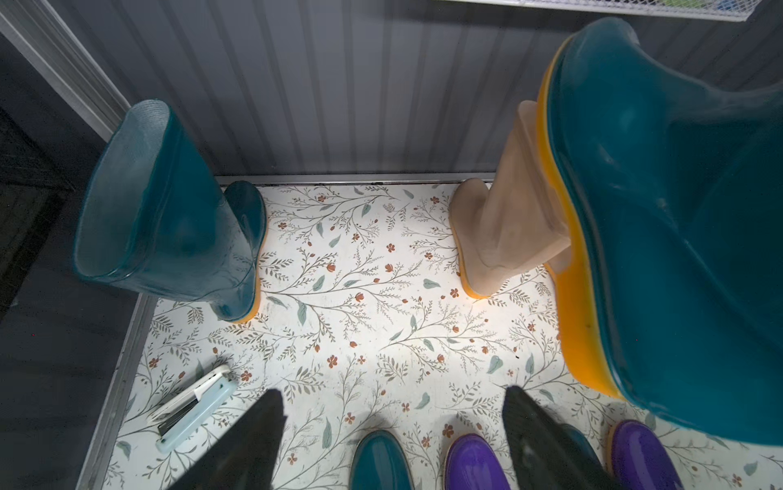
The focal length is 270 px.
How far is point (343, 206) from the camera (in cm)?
55.6
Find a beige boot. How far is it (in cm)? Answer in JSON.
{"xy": [509, 228], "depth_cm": 34.0}
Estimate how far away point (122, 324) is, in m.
0.440
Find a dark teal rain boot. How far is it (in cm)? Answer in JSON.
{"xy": [379, 468], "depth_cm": 33.9}
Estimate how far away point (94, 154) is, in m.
0.422
